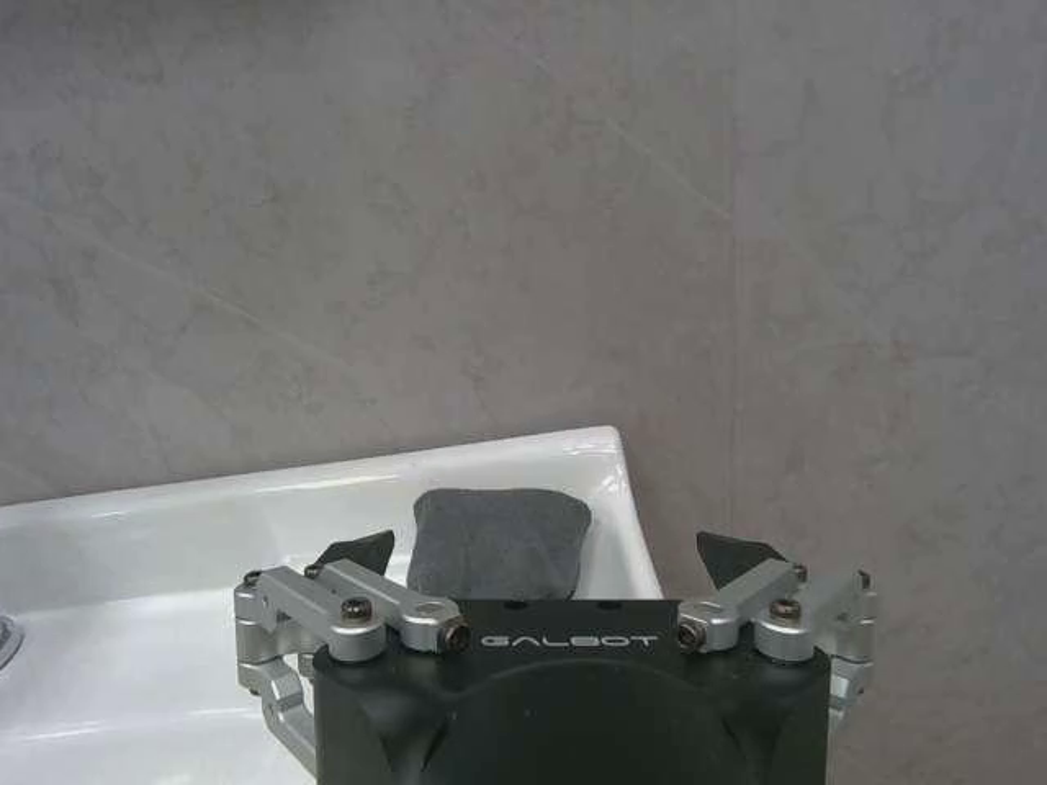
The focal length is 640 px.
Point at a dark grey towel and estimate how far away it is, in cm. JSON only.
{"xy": [488, 543], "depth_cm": 32.5}
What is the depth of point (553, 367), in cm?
38.3
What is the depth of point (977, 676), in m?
0.514
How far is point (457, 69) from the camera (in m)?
0.313
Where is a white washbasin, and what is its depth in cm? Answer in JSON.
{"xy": [121, 694], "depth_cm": 34.6}
